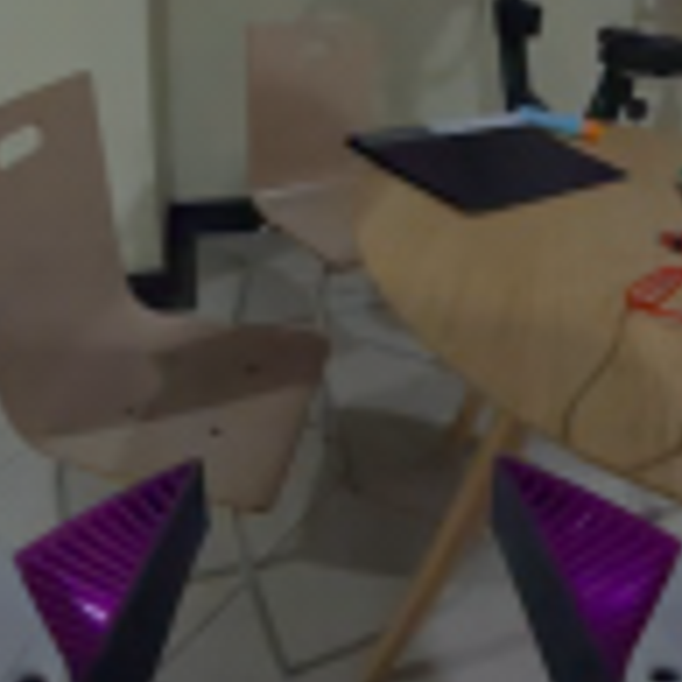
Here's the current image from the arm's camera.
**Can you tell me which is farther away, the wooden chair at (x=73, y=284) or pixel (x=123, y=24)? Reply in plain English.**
Pixel (x=123, y=24), I'd say.

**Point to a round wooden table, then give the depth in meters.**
(x=551, y=312), 0.48 meters

